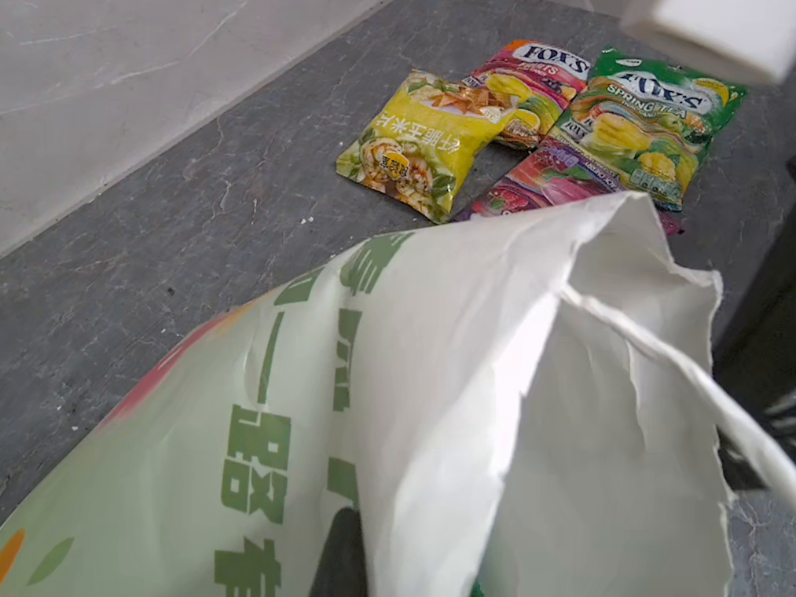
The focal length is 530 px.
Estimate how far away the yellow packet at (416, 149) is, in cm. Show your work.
Actual size ≈ 12.6 cm
Opposite edges: (390, 195), (456, 83)
Size in pixels = √((456 − 390)² + (195 − 83)²) = 130 px
Depth = focal length × actual size / size in pixels = 530 × 12.6 / 130 = 51.4 cm
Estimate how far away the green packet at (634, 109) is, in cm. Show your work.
Actual size ≈ 11.8 cm
Opposite edges: (588, 83), (709, 151)
Size in pixels = √((709 − 588)² + (151 − 83)²) = 139 px
Depth = focal length × actual size / size in pixels = 530 × 11.8 / 139 = 45.0 cm
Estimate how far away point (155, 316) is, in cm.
43.7
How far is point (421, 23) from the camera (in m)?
0.712
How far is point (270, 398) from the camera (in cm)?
12.6
